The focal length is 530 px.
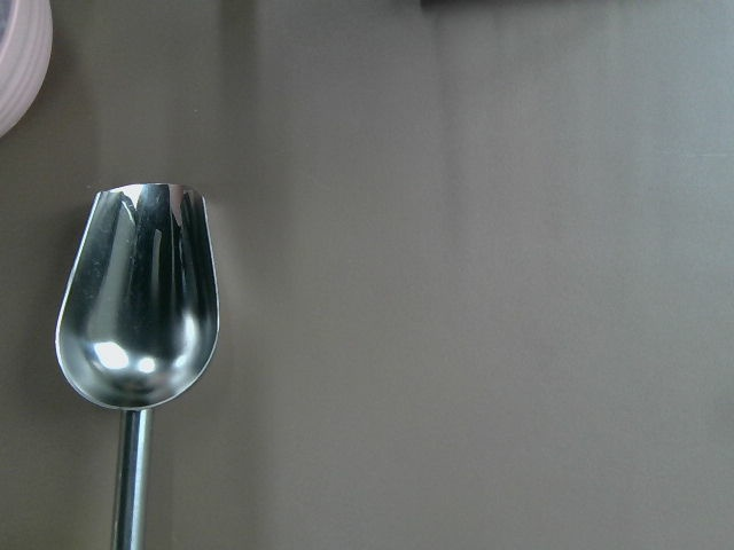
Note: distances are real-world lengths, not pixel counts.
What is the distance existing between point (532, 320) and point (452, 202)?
0.102 metres

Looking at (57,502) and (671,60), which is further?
(671,60)

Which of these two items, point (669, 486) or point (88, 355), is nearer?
point (88, 355)

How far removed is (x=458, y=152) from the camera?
1.243 ft

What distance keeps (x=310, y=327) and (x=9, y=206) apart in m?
0.221

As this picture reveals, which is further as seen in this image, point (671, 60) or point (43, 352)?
point (671, 60)

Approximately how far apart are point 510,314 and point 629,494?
0.511 ft

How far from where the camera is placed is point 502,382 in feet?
1.238

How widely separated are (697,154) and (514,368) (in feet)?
0.682

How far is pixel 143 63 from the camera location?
1.207 feet

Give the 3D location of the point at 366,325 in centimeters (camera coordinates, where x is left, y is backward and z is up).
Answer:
(0.1, -37.3, -3.7)

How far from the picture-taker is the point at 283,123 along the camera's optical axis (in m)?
0.372

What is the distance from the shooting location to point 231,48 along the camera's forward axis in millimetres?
371

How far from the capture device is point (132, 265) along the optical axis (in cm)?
34.5

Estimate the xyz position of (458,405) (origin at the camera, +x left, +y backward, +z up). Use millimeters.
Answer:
(-64, -375, -93)

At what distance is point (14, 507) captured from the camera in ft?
1.171

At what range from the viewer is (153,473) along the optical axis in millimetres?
363
